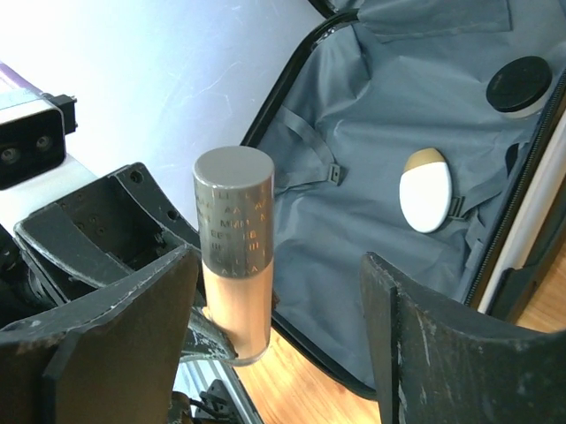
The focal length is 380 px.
### Is the spot at pixel (170,230) located more distant from the camera compared to the spot at pixel (148,45)? Return JSON.
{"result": false}

### Is the spot at pixel (225,245) located more distant from the camera compared to the spot at pixel (356,275)? Return JSON.
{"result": false}

### Is the spot at pixel (481,114) located more distant from the camera compared to the spot at pixel (398,101)? Return JSON.
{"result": false}

### Let me know whether the spot at pixel (155,70) is farther from the camera than 90 cm. Return JSON.
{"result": false}

